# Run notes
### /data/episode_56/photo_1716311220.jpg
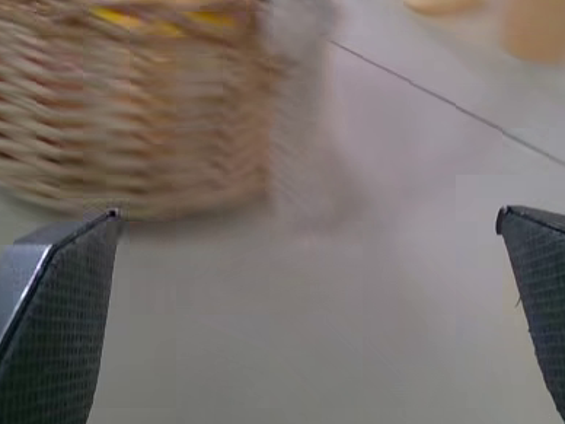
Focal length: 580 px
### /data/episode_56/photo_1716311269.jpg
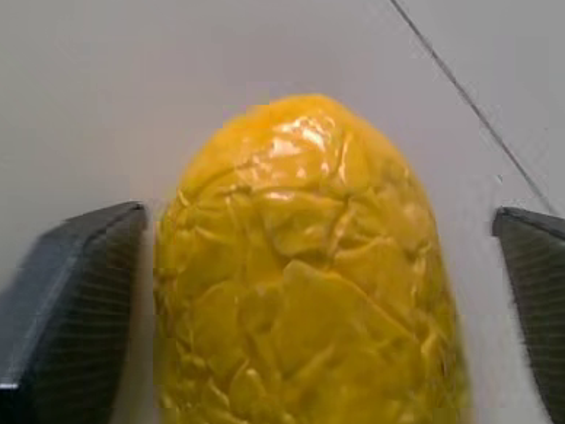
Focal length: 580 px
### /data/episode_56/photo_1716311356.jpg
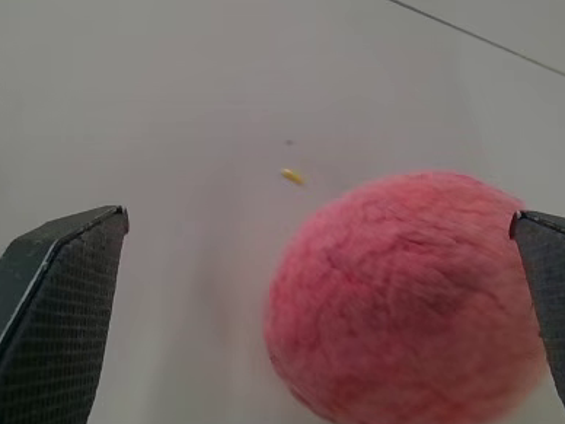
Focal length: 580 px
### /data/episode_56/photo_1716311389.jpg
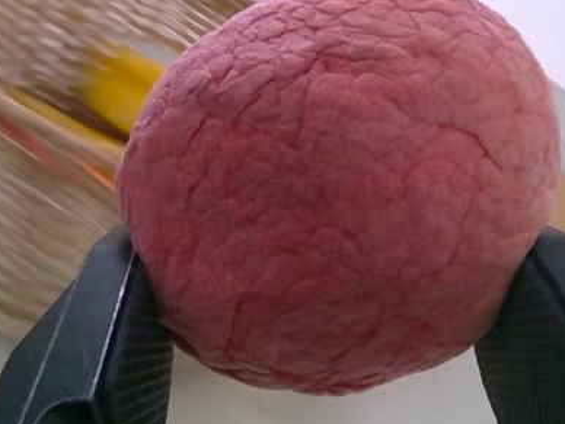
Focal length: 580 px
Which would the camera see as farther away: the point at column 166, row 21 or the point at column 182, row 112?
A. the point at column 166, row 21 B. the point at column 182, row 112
A

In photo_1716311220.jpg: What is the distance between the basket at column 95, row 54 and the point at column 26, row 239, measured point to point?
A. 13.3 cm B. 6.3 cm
A

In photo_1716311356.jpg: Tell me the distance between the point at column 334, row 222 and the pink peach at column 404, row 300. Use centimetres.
2.2 cm

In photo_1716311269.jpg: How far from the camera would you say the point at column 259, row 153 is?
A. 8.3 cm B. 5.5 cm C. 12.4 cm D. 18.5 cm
A

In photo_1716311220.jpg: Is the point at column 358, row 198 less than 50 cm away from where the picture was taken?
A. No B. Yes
B

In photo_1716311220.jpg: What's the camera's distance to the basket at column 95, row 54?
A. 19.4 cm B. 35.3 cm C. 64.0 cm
A

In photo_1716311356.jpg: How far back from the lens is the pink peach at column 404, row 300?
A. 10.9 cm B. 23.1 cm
A

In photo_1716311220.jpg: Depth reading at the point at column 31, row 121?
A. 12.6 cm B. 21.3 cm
B

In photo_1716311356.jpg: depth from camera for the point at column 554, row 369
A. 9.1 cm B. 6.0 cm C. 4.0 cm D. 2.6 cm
A

